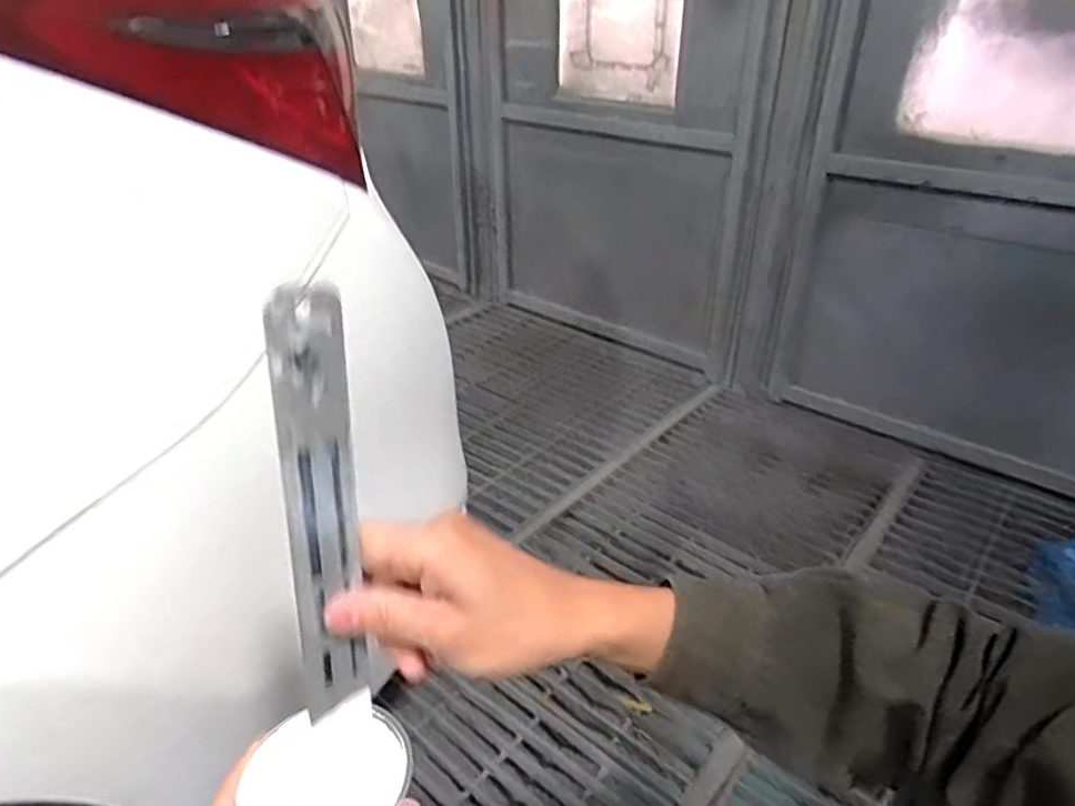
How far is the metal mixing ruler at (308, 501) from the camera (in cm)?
30.8
